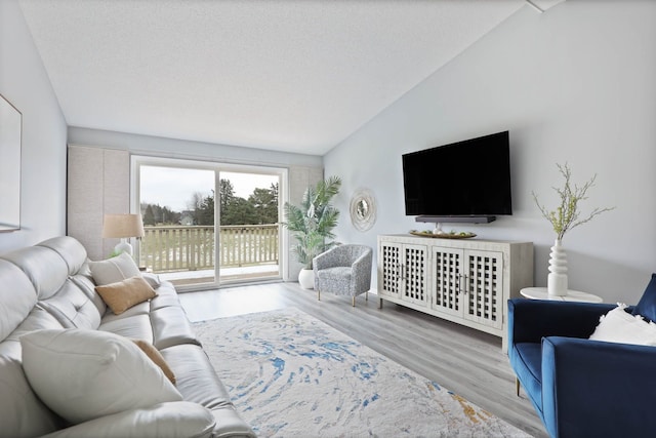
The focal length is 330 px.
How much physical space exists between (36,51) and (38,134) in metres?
0.72

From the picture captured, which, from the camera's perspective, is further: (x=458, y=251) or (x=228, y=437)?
(x=458, y=251)

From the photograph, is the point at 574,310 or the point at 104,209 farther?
the point at 104,209

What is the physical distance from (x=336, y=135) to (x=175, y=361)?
4214mm

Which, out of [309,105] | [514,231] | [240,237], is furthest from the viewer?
[240,237]

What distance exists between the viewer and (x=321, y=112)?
14.5 feet

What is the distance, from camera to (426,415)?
71.1 inches

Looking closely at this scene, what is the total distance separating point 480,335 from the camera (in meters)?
3.04

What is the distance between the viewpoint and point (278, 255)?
19.2 feet

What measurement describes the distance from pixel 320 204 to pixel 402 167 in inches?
61.5

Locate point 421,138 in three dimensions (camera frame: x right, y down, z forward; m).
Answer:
(1.15, -0.98, 4.00)

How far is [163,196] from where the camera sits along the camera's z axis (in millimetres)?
4844

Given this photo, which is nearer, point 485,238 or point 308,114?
point 485,238

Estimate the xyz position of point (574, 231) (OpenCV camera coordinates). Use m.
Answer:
(2.01, 0.10, 2.67)

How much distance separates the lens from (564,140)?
8.93 feet

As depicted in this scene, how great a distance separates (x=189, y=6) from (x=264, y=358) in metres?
2.81

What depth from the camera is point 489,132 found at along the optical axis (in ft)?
10.8

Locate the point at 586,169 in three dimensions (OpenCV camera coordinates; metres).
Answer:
(2.05, -0.39, 2.60)

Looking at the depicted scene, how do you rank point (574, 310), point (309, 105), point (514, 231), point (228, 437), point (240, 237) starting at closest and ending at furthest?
1. point (228, 437)
2. point (574, 310)
3. point (514, 231)
4. point (309, 105)
5. point (240, 237)

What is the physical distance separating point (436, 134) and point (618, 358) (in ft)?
9.89

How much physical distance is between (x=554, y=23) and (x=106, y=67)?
406 centimetres

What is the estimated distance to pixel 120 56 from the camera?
9.94 feet

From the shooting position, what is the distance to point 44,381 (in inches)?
33.2
